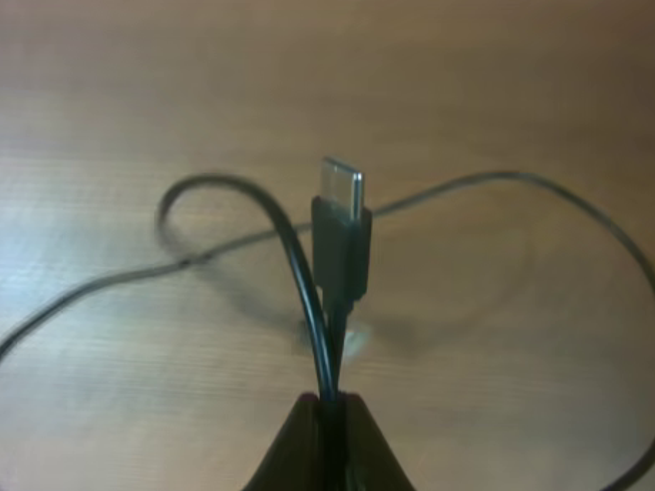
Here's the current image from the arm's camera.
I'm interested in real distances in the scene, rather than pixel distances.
**Between the point at (286,94) and the point at (87,467), what's the distance?**
9.3 in.

**distance from camera to the point at (77,207)?**
10.6 in.

**What's the 3D distance the point at (83,116) to the point at (524,421)?**
12.1 in.

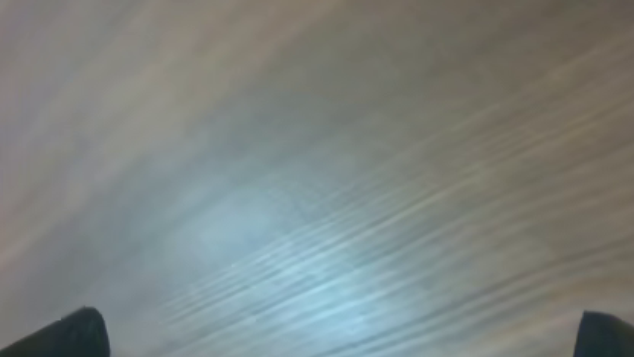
**Between the point at (447,194) and the point at (450,350), what's the distance?**
3.2 in.

**distance from camera to the point at (148,99)?**
17.3 in.

**What's the 3D distance the point at (310,160) to the point at (482,148)?**
4.5 in.

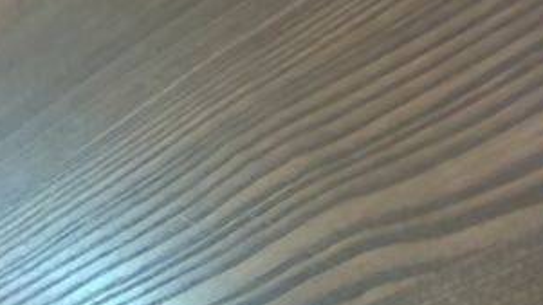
**Between the point at (24,18) and the point at (202,58), what's the distance?**
5.3 in.

**distance from camera to the point at (202,58)?**
12.6 in.

**What's the 3D distance the point at (318,195) to the point at (377,278)?**
1.9 in.

